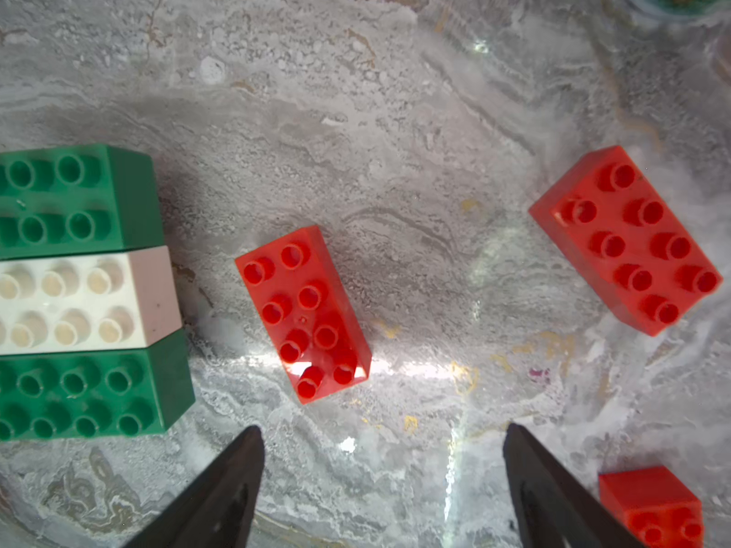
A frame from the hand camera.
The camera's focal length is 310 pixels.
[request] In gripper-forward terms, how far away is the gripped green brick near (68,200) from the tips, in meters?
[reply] 0.035 meters
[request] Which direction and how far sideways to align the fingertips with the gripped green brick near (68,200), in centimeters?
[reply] left by 10.2 centimeters
